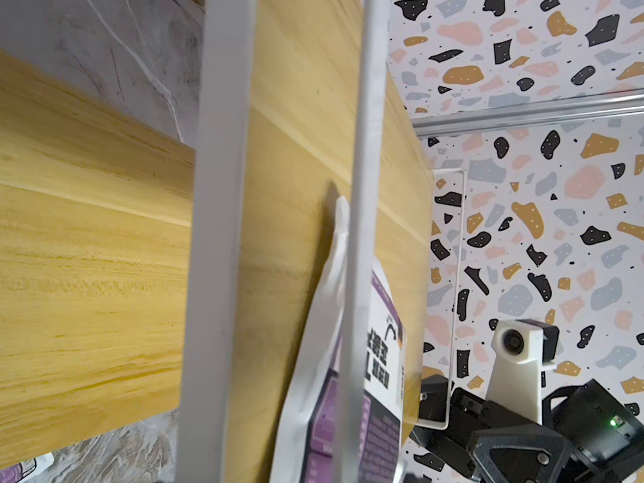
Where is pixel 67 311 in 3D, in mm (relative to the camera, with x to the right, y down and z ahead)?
(-152, 39, 214)

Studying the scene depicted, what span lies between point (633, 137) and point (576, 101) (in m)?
0.106

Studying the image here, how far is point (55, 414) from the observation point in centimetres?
20.4

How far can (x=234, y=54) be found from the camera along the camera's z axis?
81 mm

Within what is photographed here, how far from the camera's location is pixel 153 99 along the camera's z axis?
1.565ft

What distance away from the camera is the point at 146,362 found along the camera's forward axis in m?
0.267

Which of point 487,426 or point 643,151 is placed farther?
point 643,151

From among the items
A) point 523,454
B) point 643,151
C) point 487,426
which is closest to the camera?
point 523,454

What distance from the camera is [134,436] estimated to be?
1.438 ft

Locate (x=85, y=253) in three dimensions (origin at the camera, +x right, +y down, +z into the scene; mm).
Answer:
(-147, 8, 226)

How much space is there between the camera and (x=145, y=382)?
0.265 metres

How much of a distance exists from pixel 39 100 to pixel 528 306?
0.774 metres

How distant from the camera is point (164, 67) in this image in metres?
0.492

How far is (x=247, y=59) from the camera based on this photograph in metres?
0.081

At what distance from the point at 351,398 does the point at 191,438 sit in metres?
0.032

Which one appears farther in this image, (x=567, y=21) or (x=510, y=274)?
(x=510, y=274)

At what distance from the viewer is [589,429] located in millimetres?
353

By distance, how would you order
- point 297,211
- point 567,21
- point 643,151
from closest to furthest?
1. point 297,211
2. point 567,21
3. point 643,151

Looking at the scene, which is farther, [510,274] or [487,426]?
[510,274]

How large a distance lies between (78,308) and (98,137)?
100 millimetres

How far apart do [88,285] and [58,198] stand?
51mm

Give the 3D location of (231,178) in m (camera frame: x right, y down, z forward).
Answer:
(-0.019, -0.011, 0.078)

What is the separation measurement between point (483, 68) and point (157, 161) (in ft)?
1.925
